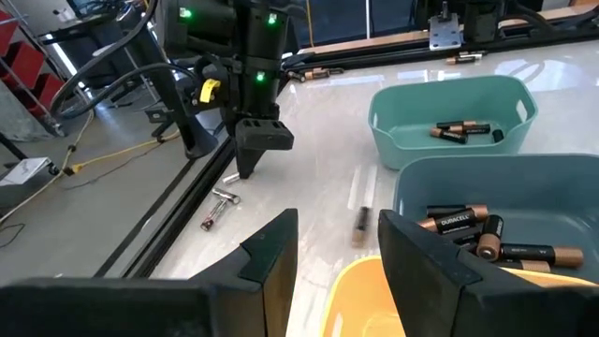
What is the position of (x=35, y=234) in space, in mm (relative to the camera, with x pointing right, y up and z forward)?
(-1798, -426, 2018)

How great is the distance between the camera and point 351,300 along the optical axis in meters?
0.206

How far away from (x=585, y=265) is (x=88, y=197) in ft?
8.734

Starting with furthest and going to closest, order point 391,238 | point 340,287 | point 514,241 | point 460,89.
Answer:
1. point 460,89
2. point 514,241
3. point 340,287
4. point 391,238

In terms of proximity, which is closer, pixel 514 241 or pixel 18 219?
pixel 514 241

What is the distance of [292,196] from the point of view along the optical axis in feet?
1.191

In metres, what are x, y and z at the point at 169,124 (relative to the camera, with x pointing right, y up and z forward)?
(-1.218, 0.434, 2.778)

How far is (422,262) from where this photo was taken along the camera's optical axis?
0.071 m

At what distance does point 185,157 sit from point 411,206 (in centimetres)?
221.1

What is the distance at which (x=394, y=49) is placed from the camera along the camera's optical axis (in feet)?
1.962

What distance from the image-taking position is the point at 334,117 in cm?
47.8

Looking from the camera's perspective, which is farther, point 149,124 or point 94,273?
point 149,124

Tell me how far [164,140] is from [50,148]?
155.7 centimetres

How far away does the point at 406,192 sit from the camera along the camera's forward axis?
265 millimetres

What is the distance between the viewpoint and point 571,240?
9.26 inches

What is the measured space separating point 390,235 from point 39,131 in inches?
170.23

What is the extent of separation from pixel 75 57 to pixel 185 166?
2567 millimetres

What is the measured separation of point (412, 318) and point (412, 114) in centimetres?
34.7

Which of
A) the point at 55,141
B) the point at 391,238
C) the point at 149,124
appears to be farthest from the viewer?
the point at 55,141

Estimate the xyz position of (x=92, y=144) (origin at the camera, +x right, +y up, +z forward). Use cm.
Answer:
(-207.1, 26.2, 296.1)

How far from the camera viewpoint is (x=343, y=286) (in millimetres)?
198

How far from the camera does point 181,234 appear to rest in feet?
1.179

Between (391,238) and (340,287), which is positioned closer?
(391,238)
